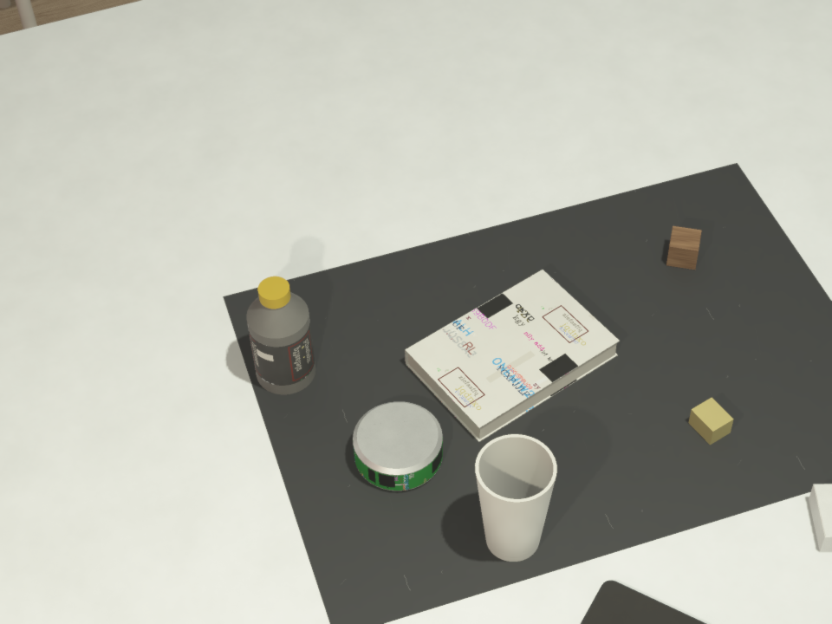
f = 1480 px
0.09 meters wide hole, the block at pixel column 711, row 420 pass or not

Yes

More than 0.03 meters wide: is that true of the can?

Yes

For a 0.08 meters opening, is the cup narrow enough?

Yes

